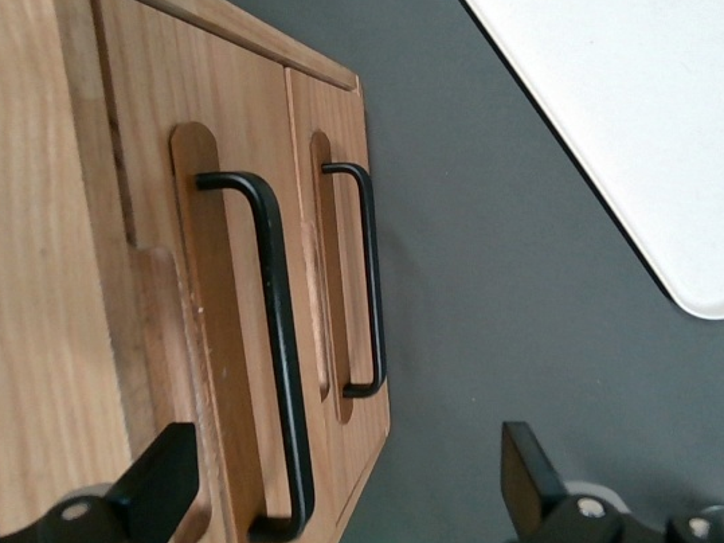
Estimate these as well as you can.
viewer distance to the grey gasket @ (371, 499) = Grey gasket not visible
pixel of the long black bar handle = (278, 336)
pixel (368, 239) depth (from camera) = 356 millimetres
